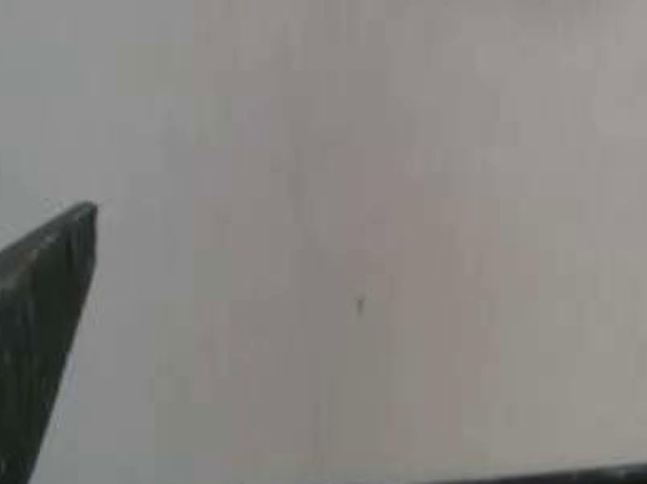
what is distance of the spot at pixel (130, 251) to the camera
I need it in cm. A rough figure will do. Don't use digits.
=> Forty-seven centimetres
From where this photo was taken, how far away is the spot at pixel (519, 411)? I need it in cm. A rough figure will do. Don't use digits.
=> Fifty-one centimetres
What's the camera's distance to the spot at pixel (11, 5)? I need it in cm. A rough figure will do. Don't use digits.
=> Forty-two centimetres
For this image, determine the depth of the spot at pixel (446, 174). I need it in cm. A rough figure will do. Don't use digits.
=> Forty-four centimetres
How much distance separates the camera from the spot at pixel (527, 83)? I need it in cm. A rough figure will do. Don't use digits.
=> Forty-two centimetres
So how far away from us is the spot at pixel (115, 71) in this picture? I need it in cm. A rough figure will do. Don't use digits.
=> Forty-three centimetres
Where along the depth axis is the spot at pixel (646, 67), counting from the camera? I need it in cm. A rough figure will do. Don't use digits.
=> Forty-two centimetres
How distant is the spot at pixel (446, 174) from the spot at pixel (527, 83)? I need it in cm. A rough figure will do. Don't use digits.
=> Six centimetres
